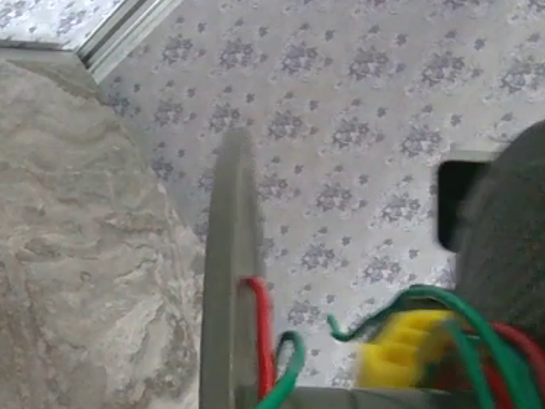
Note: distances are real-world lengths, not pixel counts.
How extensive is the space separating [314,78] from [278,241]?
225mm

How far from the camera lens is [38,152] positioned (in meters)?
0.591

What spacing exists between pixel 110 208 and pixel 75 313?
0.540 ft

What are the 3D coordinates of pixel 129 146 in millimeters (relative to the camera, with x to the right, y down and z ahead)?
(-189, -76, 749)

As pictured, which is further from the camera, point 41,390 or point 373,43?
point 373,43

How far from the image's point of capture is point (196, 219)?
83.3 cm

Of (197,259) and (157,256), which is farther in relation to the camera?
(197,259)

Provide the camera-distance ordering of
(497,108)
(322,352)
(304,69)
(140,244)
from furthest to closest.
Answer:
(322,352) > (304,69) > (497,108) > (140,244)

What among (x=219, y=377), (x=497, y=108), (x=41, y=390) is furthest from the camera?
(x=497, y=108)

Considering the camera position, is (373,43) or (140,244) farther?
(373,43)

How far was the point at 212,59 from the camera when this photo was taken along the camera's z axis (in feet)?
2.610

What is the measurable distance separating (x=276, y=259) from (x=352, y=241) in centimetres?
11.1

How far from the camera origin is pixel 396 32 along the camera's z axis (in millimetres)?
722

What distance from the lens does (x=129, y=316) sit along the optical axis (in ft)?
1.855

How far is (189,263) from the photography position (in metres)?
0.712

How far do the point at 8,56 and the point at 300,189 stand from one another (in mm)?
401

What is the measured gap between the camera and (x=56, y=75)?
2.297ft

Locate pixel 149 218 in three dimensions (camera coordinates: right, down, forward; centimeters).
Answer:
(-15.1, 1.7, 69.5)

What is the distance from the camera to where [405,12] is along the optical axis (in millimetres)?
714

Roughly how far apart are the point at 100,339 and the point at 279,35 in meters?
0.454

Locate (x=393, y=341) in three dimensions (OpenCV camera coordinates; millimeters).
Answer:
(44, 50, 211)

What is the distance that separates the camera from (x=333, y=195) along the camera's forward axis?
2.561ft

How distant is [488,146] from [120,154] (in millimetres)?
447
